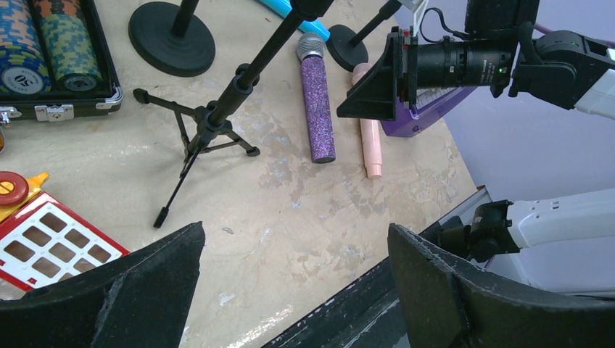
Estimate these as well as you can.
Find the real distance, not the image one, between pixel (118, 143) and pixel (177, 195).
About 8.4 centimetres.
Estimate how far from the lens pixel (431, 69) is.
About 38.1 centimetres.
Find out if pixel (310, 217) is farther than 100 centimetres from the camera
Write 1 for yes and 0 for no.
0
How far off is pixel (44, 57) from whoever took this picture?
About 30.5 centimetres.
Could you work out the distance between pixel (431, 69) and pixel (107, 196)?
About 39.6 centimetres.
